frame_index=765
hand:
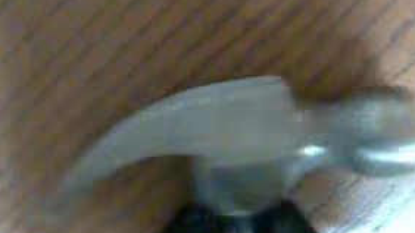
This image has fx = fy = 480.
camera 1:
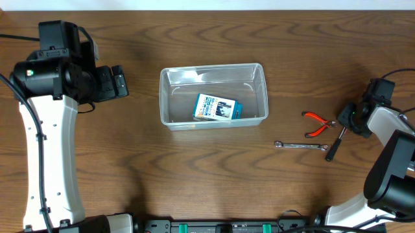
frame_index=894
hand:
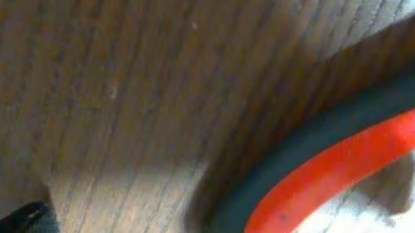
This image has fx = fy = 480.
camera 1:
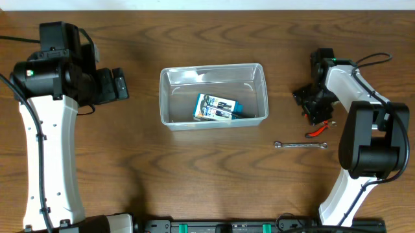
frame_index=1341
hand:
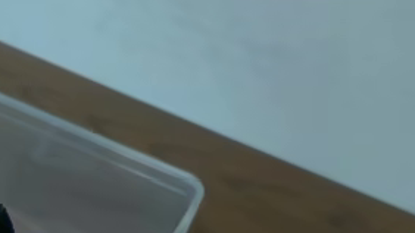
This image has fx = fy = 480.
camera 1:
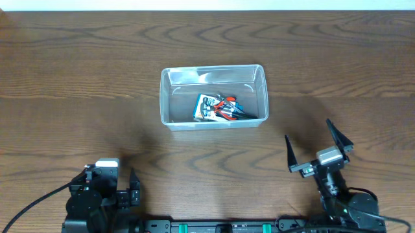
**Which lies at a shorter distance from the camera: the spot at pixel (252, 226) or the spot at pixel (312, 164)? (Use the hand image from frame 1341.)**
the spot at pixel (252, 226)

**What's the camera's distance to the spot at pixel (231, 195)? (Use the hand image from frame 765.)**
9.3 cm

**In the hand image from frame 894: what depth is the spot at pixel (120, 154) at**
9.5 cm

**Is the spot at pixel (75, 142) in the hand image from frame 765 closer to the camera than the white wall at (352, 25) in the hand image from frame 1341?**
yes

